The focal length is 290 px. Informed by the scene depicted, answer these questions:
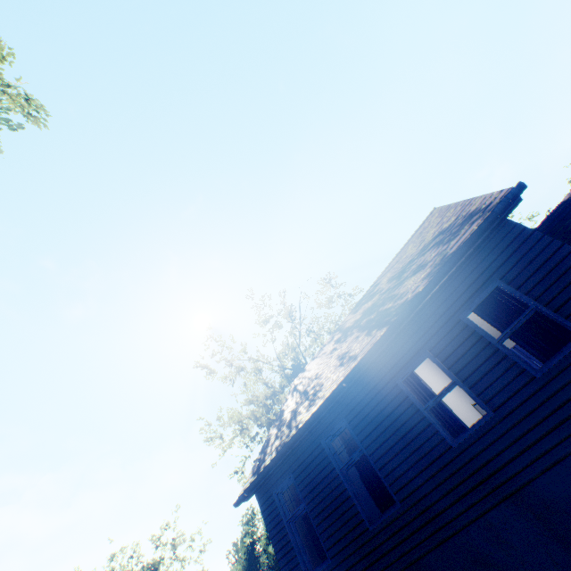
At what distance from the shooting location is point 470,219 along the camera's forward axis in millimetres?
6672

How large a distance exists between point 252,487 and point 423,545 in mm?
4892

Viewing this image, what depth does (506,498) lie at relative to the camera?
4.89 meters

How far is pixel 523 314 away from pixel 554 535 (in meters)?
3.45

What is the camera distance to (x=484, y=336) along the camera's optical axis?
5.59 m

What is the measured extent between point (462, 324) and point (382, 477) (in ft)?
12.6

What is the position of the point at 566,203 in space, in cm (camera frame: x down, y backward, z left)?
(-254, -888, -875)

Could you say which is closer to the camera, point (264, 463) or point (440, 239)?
point (440, 239)

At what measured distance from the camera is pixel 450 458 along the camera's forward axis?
18.4 feet

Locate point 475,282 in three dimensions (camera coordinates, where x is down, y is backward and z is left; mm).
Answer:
(-65, -5957, -3956)

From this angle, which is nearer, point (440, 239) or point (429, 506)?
point (429, 506)

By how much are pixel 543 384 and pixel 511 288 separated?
5.71 ft

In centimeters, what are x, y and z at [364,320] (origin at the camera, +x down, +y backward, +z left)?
(121, -977, -270)

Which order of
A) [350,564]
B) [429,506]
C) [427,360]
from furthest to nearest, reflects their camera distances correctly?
[427,360], [350,564], [429,506]

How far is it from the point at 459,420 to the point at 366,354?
2.21m

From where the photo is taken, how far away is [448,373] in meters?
5.89

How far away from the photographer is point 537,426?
15.8ft

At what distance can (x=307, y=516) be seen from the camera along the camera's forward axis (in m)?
7.96

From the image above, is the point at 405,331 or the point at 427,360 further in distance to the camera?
the point at 427,360

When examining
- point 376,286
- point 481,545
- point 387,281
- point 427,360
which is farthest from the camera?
point 427,360

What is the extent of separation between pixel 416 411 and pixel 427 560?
2644 millimetres

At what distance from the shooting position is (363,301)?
12719 mm

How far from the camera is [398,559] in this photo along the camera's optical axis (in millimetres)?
5836
